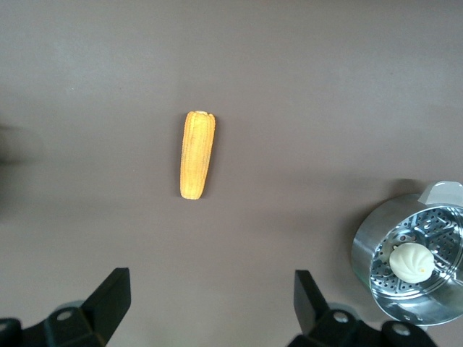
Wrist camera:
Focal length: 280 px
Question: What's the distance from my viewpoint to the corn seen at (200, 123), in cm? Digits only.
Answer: 46.1

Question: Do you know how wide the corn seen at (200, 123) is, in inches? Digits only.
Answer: 1.9

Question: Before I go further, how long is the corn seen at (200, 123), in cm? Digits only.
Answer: 15.3

